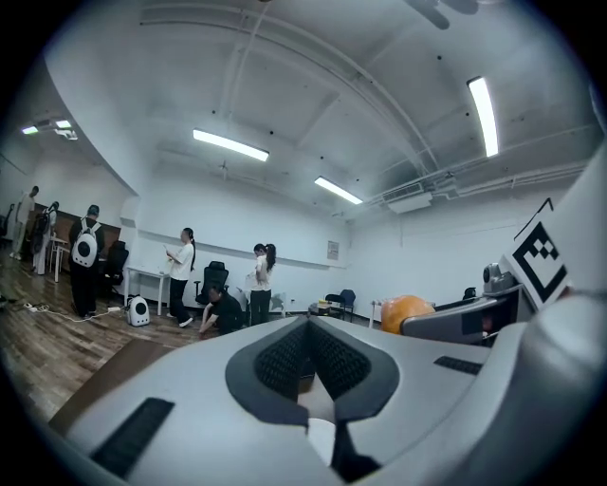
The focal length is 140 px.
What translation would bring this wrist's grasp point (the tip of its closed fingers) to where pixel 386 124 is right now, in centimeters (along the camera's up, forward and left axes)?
(200.3, 165.4, -130.3)

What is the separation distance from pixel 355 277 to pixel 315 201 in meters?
2.769

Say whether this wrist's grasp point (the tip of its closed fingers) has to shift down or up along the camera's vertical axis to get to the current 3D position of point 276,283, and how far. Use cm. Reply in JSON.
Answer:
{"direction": "down", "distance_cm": 101.6}

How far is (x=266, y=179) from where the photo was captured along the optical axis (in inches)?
139.47

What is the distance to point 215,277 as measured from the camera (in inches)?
111.81

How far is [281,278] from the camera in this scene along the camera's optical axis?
12.546ft

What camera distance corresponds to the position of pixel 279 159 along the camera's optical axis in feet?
9.790

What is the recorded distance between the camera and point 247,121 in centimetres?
205.7

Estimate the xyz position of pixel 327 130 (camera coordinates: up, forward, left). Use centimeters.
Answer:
(206.9, 220.5, -38.9)

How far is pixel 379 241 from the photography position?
4089 mm

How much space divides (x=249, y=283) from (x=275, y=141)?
2878mm

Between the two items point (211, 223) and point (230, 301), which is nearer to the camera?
point (230, 301)

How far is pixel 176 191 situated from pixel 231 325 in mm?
3253

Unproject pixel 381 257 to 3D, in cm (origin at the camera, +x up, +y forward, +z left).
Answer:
(-41.2, 393.4, -222.0)

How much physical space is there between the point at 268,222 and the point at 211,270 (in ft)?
6.048

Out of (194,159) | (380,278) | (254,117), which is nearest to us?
(254,117)

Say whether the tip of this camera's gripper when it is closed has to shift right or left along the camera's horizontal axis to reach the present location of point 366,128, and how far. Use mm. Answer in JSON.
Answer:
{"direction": "right", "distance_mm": 1059}

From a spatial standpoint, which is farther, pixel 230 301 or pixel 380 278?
pixel 380 278

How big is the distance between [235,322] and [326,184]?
3.025 meters

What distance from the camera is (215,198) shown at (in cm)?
311.4

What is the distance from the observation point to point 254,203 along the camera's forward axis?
3606mm

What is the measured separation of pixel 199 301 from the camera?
2.238 m

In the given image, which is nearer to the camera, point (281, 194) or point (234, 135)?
point (234, 135)

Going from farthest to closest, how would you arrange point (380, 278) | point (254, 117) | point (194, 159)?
point (380, 278) → point (194, 159) → point (254, 117)

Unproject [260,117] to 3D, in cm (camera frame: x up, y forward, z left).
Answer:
(224.1, 198.5, 81.3)

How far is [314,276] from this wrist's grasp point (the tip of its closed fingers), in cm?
433.2

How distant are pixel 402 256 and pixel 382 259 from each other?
0.601m
